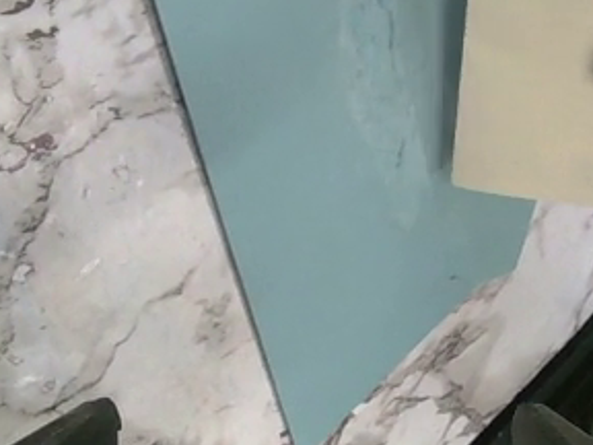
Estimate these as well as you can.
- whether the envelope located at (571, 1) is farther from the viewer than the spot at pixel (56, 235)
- yes
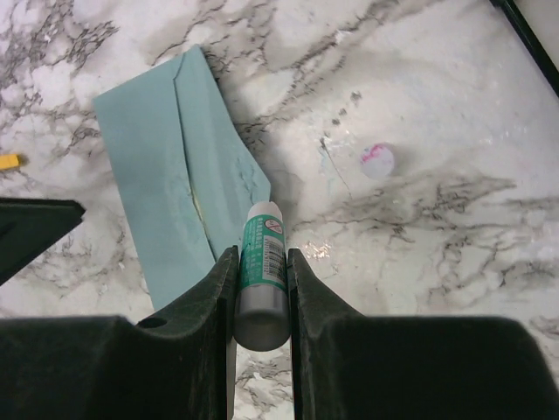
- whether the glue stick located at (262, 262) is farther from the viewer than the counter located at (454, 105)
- no
